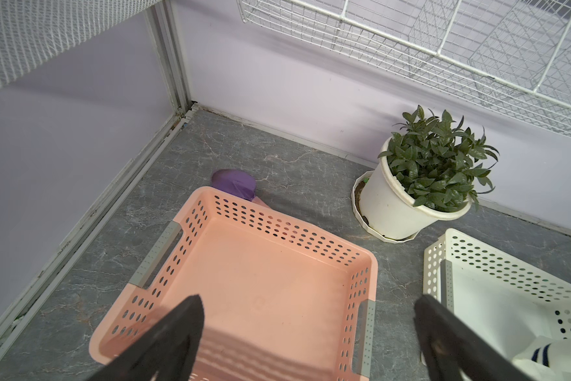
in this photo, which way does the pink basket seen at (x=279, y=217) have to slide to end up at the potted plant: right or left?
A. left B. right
B
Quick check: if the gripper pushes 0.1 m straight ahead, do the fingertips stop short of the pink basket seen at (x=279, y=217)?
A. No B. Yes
B
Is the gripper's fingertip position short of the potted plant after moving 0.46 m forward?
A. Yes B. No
B
